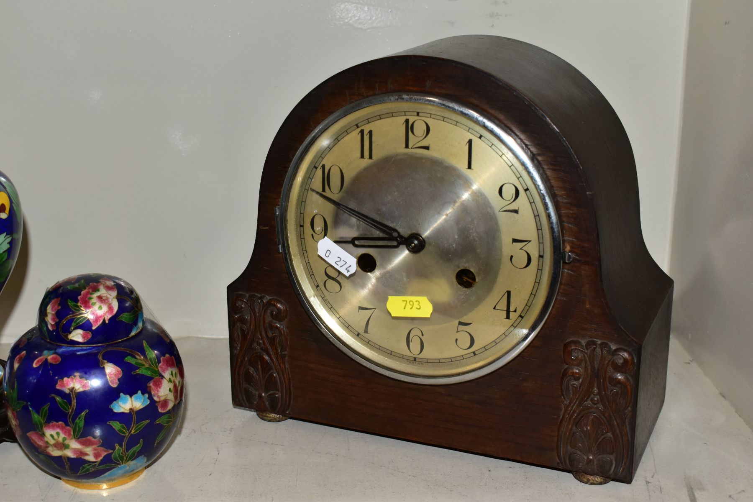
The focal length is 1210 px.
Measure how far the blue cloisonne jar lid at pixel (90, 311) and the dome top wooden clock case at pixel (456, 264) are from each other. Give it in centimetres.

20.8 centimeters

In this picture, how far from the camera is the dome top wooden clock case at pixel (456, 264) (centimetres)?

69.8 centimeters

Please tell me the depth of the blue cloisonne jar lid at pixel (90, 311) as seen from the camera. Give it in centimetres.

67.5 centimeters

